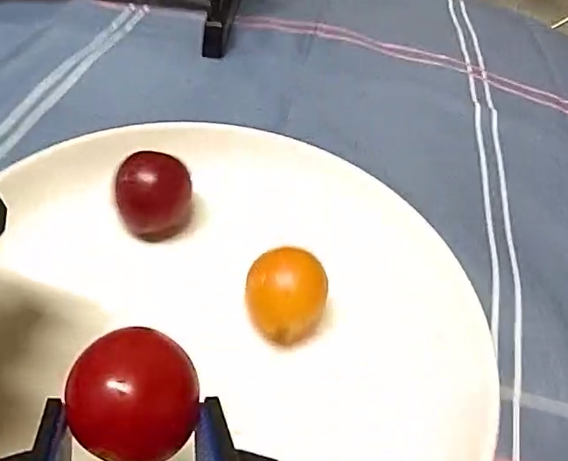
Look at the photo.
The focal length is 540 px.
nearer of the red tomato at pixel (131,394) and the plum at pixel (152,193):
the red tomato
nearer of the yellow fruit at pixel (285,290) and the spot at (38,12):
the yellow fruit at pixel (285,290)
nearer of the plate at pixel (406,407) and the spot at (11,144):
the plate at pixel (406,407)
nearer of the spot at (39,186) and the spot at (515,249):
the spot at (39,186)
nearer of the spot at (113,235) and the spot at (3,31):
the spot at (113,235)
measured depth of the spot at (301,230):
10.7 in
